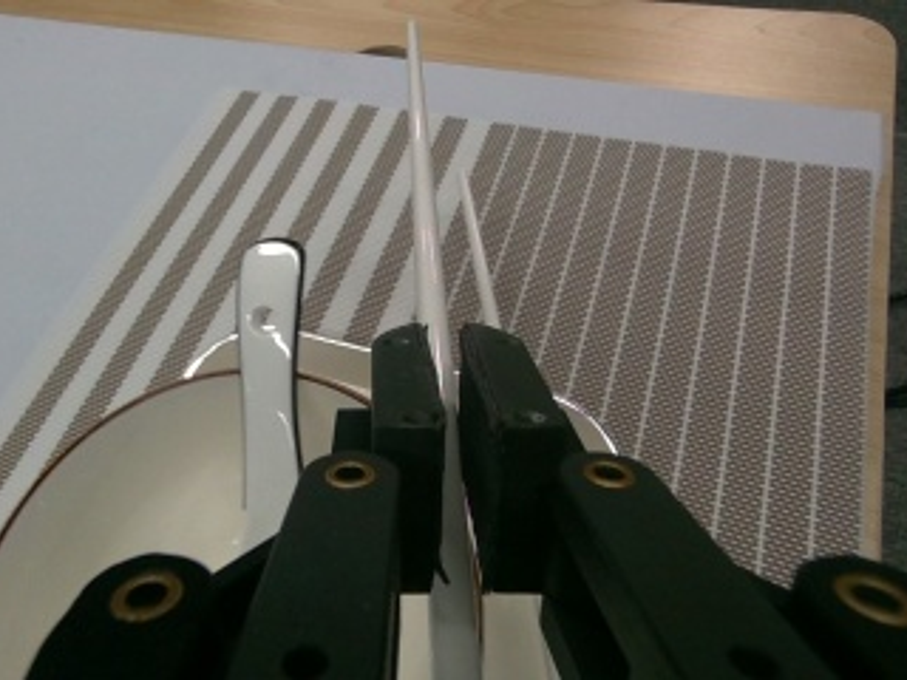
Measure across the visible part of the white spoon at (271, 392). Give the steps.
Physical size ≈ 1.3 cm
Opposite edges: (242, 391), (293, 393)
Apparent size = √((293 - 242)² + (393 - 391)²) = 51 px
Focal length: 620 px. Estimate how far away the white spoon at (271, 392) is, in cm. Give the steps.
Depth = focal length × physical size / apparent size = 620 × 1.3 / 51 = 15.8 cm
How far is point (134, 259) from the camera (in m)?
0.277
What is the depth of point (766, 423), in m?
0.198
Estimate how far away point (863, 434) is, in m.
0.191
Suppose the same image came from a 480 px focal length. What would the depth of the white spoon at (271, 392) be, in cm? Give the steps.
Depth = focal length × physical size / apparent size = 480 × 1.3 / 51 = 12.2 cm
